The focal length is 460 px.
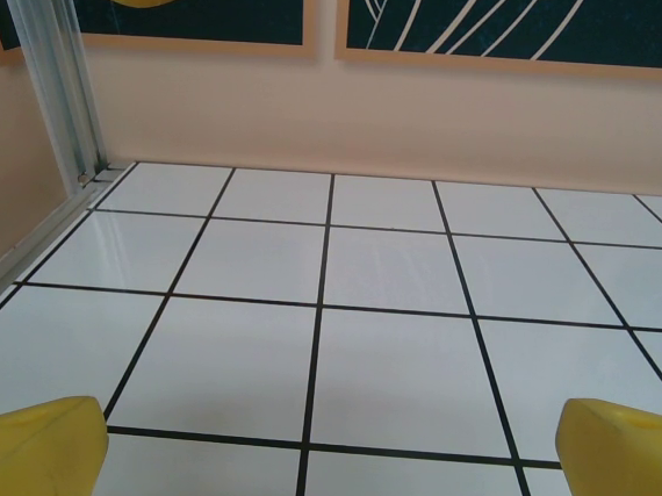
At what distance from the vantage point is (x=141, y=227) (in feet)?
1.197

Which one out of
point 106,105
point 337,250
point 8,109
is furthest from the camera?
point 106,105

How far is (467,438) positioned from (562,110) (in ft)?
1.196

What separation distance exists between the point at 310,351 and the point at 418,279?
0.337 ft

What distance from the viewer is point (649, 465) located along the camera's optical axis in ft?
0.226

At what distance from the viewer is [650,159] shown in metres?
0.476

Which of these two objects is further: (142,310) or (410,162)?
(410,162)

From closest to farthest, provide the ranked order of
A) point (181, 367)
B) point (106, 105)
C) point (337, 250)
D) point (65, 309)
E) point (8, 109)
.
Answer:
point (181, 367)
point (65, 309)
point (337, 250)
point (8, 109)
point (106, 105)

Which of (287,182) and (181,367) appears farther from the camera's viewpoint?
(287,182)

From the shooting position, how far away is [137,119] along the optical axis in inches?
19.05

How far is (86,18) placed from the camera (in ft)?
1.420

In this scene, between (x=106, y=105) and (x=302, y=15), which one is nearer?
(x=302, y=15)

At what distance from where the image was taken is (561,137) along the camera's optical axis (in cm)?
47.0

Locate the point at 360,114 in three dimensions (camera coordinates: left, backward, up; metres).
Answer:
(-0.030, -0.469, 0.136)

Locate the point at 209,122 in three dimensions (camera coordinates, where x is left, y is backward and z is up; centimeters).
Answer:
(12.8, -48.2, 13.2)

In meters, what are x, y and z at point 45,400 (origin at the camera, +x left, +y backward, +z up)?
(0.144, -0.228, -0.077)

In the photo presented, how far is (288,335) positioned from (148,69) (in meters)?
0.333

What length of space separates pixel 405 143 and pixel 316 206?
0.139 m

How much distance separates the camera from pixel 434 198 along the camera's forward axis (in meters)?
0.431

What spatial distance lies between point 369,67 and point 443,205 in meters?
0.151

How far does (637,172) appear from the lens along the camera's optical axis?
484 mm

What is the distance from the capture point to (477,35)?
423mm

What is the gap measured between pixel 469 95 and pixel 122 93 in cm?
35.2
